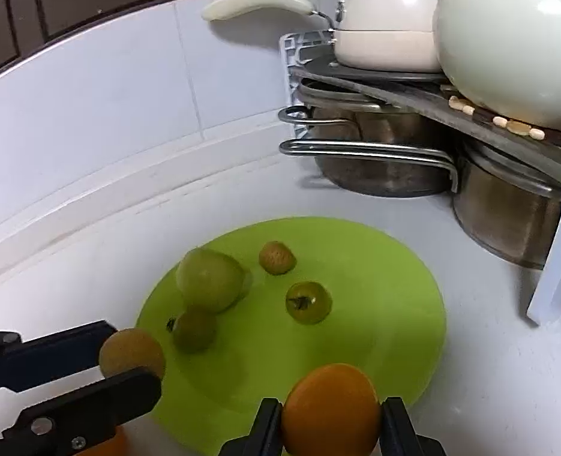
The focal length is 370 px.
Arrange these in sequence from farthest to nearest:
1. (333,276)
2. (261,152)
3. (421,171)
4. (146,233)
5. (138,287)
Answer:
(261,152), (146,233), (421,171), (138,287), (333,276)

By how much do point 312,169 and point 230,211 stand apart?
0.402ft

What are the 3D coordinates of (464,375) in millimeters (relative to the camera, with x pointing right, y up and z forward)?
(114, -89, 196)

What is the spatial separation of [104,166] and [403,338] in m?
0.420

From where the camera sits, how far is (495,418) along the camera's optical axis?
0.167 m

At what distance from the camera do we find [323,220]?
12.76 inches

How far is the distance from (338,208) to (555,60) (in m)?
0.258

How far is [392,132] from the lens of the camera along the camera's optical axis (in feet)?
1.096

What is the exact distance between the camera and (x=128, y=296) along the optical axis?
1.049ft

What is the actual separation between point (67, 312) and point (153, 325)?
0.439ft

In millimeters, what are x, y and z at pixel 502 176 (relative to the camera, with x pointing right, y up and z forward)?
(160, 46, 238)

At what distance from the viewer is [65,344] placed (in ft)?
0.406

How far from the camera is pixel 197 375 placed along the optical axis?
22.4 centimetres

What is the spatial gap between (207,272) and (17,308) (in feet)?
0.918

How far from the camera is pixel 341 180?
0.401m

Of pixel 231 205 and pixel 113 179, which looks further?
pixel 113 179

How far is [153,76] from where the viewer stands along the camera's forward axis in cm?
42.2

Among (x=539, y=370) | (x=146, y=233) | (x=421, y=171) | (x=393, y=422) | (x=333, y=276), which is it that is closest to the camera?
(x=393, y=422)

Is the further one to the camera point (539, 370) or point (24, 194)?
point (24, 194)

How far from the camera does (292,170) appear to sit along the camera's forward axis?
1.544 feet

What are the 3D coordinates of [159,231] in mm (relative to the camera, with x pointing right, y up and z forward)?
(-136, 0, 403)

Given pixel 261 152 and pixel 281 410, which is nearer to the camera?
pixel 281 410

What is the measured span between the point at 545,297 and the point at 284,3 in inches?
14.76
